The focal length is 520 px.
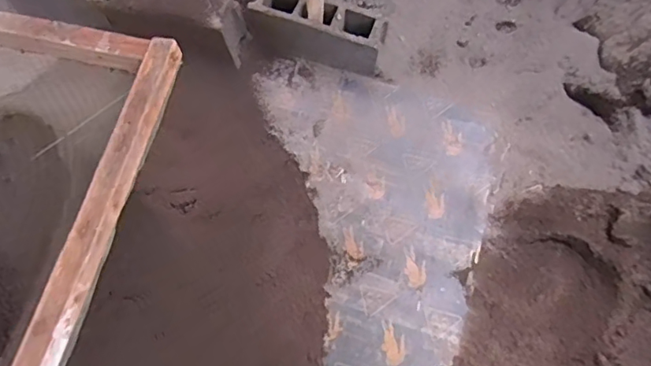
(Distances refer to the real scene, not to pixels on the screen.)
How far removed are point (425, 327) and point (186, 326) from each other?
1.869 feet

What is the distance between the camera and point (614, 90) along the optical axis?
132.5 centimetres

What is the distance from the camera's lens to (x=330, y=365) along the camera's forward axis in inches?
48.20

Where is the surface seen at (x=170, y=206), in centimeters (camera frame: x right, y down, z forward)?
(-33.3, 5.1, 110.4)

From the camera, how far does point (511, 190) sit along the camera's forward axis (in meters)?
1.39

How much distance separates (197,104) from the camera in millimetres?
1347

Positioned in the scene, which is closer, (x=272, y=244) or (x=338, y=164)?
(x=272, y=244)

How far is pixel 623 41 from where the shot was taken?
4.267ft

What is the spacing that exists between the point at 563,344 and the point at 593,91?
64.9 centimetres

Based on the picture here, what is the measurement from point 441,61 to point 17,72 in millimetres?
1363

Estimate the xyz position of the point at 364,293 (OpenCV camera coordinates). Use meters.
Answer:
(0.097, 0.277, 1.298)

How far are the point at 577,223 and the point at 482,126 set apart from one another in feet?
1.19

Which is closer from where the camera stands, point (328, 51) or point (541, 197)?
point (541, 197)

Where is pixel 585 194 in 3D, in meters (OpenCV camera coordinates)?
(0.648, 0.028, 1.299)

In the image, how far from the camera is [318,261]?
4.342 feet

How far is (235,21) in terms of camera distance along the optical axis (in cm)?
148.1

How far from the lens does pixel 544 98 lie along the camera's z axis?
56.82 inches

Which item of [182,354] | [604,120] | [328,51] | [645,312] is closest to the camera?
[182,354]

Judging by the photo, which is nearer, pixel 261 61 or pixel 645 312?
pixel 645 312

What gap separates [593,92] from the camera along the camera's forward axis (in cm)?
136.6

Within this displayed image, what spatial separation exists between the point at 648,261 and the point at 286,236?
2.766ft

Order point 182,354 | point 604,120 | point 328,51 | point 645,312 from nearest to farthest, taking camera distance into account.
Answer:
1. point 182,354
2. point 645,312
3. point 604,120
4. point 328,51

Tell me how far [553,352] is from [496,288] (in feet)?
0.62
